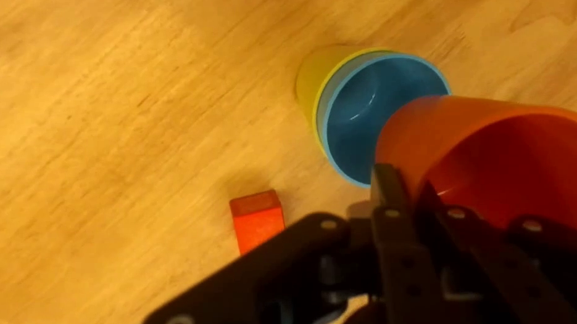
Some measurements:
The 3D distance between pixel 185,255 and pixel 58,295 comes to 9.5 cm.
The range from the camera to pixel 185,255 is 36.7 cm.
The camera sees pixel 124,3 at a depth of 28.7 cm.
